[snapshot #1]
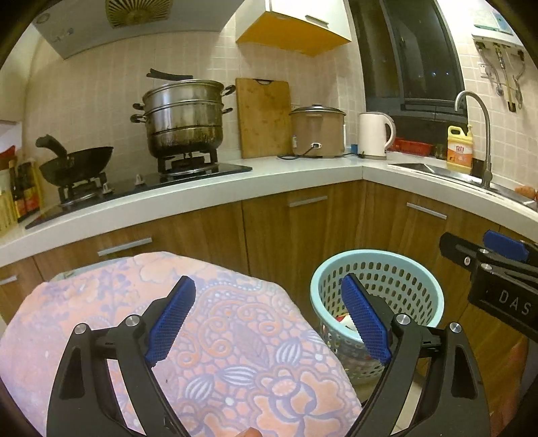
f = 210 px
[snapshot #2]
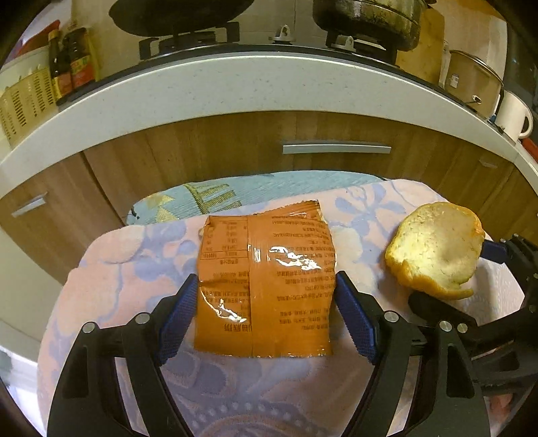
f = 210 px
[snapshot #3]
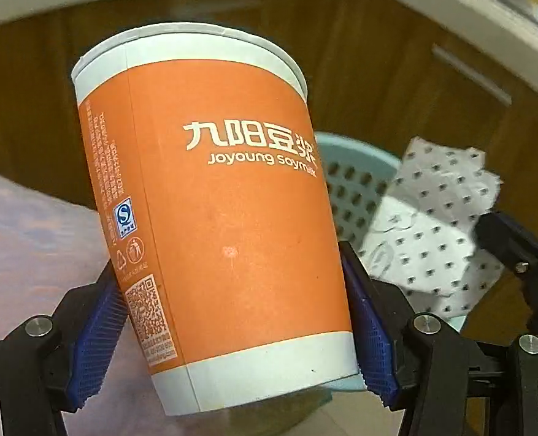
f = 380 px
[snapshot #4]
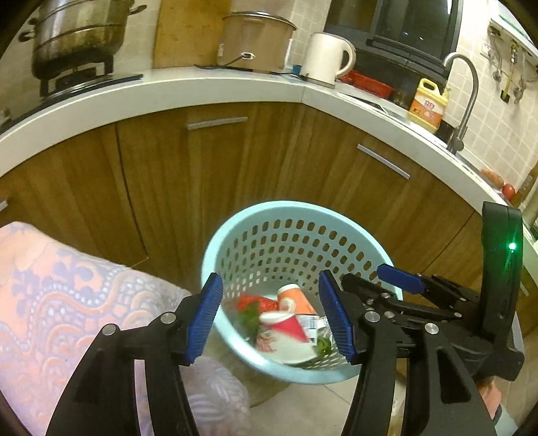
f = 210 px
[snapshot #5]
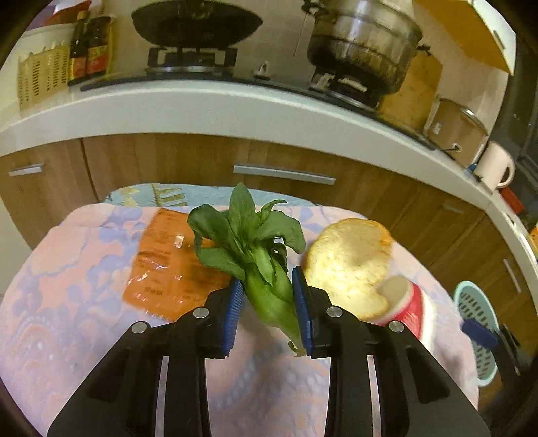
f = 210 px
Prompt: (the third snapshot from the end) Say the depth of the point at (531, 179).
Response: The range from the camera to the point at (531, 179) is 17.7 inches.

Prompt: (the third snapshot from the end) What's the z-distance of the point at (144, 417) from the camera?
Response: The camera's distance to the point at (144, 417) comes out to 6.4 inches.

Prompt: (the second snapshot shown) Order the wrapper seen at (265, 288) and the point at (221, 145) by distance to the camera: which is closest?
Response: Measured from the camera, the closer of the wrapper seen at (265, 288) and the point at (221, 145) is the wrapper seen at (265, 288).

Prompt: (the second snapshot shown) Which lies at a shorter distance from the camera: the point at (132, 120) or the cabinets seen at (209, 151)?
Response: Of the point at (132, 120) and the cabinets seen at (209, 151), the lower depth value goes to the point at (132, 120).

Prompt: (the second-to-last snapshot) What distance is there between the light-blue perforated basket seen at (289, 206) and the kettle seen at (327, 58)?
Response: Between the light-blue perforated basket seen at (289, 206) and the kettle seen at (327, 58), the distance is 27.3 inches.

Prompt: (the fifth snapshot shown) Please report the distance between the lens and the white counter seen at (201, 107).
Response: The camera's distance to the white counter seen at (201, 107) comes out to 7.2 inches.

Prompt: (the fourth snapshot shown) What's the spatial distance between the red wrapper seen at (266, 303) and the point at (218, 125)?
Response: Measured point to point, the red wrapper seen at (266, 303) and the point at (218, 125) are 14.9 inches apart.

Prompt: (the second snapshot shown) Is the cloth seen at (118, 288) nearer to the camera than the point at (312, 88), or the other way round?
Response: In the comparison between the point at (312, 88) and the cloth seen at (118, 288), the closer to the camera is the cloth seen at (118, 288).

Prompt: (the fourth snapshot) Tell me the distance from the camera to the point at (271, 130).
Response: The range from the camera to the point at (271, 130) is 20.2 inches.

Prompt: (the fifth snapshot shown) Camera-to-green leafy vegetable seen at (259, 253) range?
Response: Along the camera's viewing axis, the green leafy vegetable seen at (259, 253) is 4.3 inches out.

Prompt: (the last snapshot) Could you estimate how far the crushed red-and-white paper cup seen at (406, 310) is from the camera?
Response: Measured from the camera, the crushed red-and-white paper cup seen at (406, 310) is 4.6 inches away.

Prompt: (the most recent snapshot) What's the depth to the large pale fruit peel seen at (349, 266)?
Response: Measured from the camera, the large pale fruit peel seen at (349, 266) is 6.5 inches away.

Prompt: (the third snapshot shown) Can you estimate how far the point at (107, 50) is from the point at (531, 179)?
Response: The real-world distance between the point at (531, 179) and the point at (107, 50) is approximately 21.9 inches.

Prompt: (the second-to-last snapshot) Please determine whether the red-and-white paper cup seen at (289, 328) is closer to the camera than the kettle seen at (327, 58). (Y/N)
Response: Y

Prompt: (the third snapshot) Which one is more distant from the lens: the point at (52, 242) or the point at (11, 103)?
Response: In terms of distance to the camera, between the point at (52, 242) and the point at (11, 103) the larger belongs to the point at (11, 103).

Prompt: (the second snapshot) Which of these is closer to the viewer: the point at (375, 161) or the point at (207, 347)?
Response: Looking at the point at (375, 161) and the point at (207, 347), the camera sits closer to the point at (207, 347).

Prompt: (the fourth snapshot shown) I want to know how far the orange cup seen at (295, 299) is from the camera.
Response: In camera coordinates, the orange cup seen at (295, 299) has a depth of 15.7 inches.

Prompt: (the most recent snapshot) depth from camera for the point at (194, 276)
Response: The z-distance from the camera to the point at (194, 276) is 5.3 inches.

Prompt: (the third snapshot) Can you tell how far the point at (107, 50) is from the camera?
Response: Looking through the camera, the point at (107, 50) is about 3.7 inches away.

